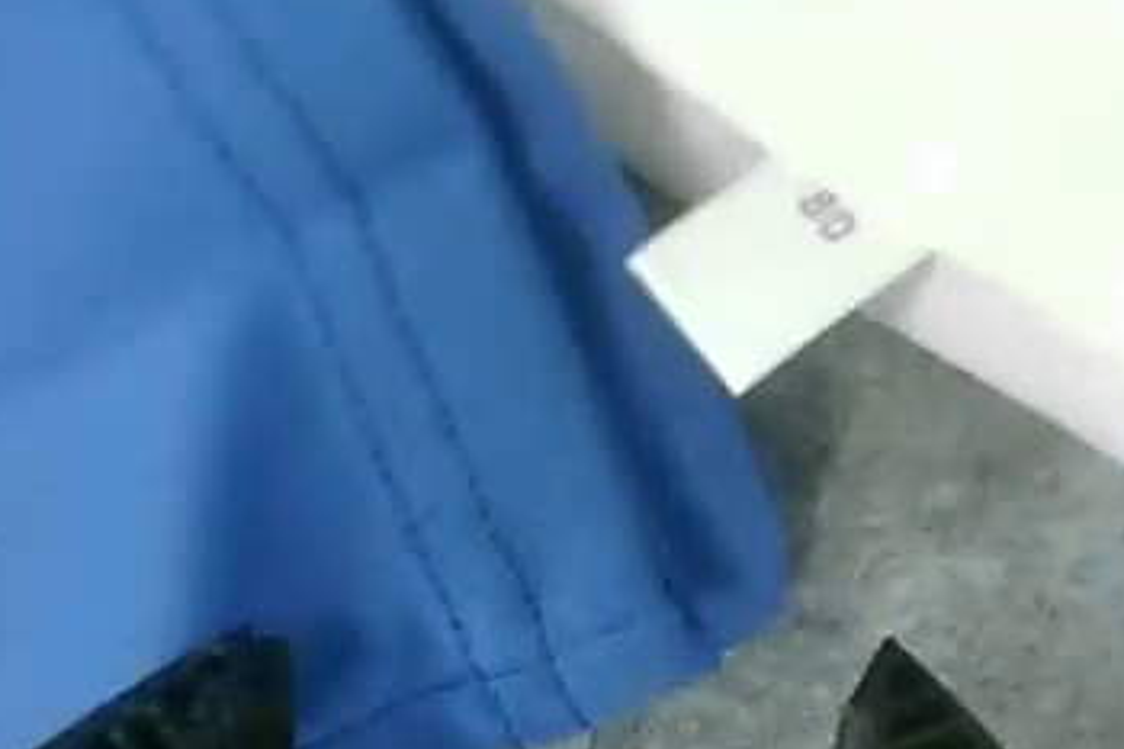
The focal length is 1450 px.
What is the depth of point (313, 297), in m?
0.132
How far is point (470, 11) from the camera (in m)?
0.127
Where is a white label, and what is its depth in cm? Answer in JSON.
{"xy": [778, 261], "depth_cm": 12.3}
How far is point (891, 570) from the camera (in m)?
0.138
